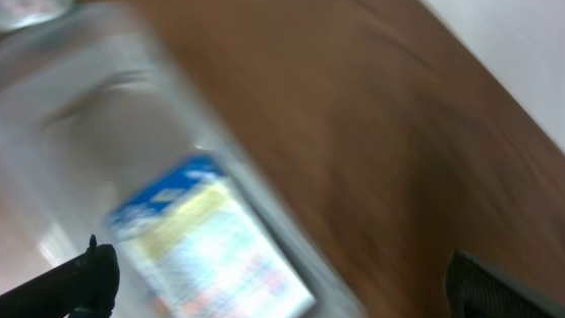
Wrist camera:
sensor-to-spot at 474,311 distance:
83 millimetres
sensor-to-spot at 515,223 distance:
386 millimetres
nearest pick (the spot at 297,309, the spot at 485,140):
The spot at 297,309
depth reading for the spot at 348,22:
400 millimetres
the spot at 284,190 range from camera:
345 millimetres
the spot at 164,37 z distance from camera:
355 millimetres
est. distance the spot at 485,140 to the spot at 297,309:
301 millimetres
